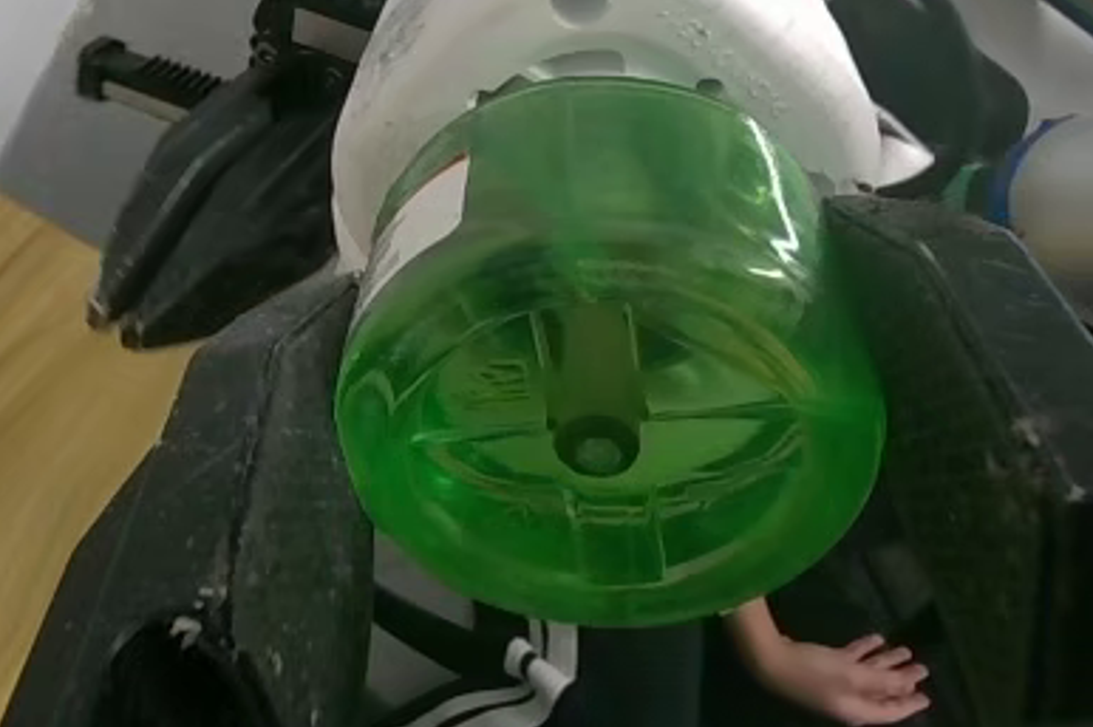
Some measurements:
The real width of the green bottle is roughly 4.0 centimetres.
